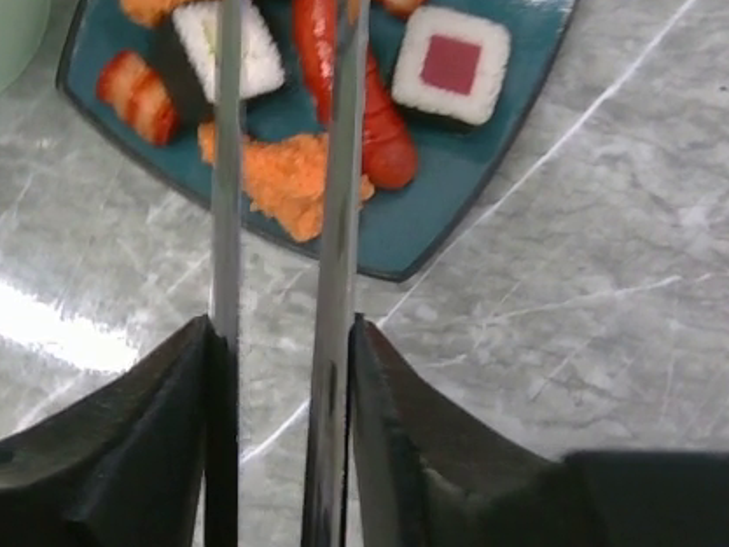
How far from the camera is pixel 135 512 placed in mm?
84

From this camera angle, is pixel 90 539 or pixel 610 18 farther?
pixel 610 18

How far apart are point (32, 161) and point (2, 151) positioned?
0.014 meters

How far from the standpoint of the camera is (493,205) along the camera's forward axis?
1.037ft

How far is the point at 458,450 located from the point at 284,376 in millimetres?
234

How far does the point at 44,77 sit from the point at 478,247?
206mm

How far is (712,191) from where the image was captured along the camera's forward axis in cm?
32.9

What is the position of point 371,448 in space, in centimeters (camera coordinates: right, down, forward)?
(0.1, 2.5, 10.1)

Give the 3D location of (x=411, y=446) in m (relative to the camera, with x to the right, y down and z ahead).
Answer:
(0.005, 0.020, 0.081)

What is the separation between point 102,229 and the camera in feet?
0.964

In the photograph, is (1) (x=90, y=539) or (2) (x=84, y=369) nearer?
(1) (x=90, y=539)

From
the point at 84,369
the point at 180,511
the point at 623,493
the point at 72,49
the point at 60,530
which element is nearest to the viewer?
the point at 623,493

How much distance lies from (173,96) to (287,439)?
0.157 metres

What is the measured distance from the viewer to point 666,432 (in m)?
0.334

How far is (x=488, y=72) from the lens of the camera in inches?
10.77

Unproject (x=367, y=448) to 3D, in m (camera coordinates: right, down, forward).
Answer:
(0.000, 0.027, 0.108)

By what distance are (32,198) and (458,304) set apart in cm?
19.6

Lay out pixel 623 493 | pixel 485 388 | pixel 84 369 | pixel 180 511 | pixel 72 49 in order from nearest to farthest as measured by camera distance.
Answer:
pixel 623 493 → pixel 180 511 → pixel 72 49 → pixel 84 369 → pixel 485 388

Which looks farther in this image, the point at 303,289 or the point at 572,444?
the point at 572,444

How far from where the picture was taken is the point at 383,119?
271 millimetres

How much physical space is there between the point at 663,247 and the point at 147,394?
11.25 inches

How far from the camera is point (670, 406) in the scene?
33.3 cm

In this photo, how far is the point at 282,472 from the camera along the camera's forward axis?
312mm
